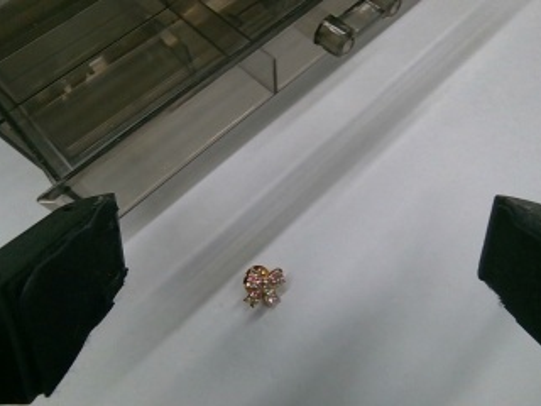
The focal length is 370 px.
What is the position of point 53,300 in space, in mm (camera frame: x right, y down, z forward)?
(-38, 17, 65)

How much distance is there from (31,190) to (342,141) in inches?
5.51

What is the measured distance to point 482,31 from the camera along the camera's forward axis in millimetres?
183

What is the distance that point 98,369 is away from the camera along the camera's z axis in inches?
5.12

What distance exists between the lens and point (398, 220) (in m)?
0.144

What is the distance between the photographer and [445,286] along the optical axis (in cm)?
13.2

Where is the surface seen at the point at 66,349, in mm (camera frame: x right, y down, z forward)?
(-38, 27, 68)

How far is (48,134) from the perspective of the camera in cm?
14.6

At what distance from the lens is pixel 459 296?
5.12 inches

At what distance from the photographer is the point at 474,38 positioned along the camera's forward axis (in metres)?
0.181

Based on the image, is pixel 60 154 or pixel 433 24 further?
pixel 433 24

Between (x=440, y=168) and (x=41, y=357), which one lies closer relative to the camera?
(x=41, y=357)

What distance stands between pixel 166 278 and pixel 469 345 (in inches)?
4.38

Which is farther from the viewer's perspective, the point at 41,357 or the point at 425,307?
the point at 425,307

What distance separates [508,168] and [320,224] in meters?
0.082

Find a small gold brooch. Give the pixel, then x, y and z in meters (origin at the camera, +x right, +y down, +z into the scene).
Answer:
[262, 285], at (-0.003, 0.030, 0.133)

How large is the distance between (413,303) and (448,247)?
0.086ft

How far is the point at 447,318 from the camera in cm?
12.7
